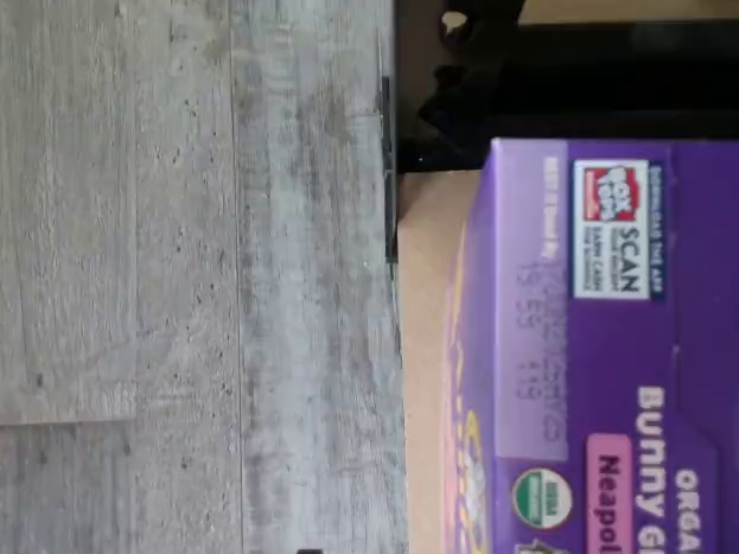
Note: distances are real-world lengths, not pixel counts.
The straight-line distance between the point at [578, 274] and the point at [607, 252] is 0.7 cm.
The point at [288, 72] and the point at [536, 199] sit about 32.2 cm from each other.
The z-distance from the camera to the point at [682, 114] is 27.9 cm.
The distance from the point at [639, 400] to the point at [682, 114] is 19.4 cm.
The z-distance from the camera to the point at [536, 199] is 12.8 cm.
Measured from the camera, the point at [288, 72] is 42.2 cm away.
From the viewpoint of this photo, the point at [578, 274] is 12.5 cm away.
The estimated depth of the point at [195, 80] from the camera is 42.2 cm.
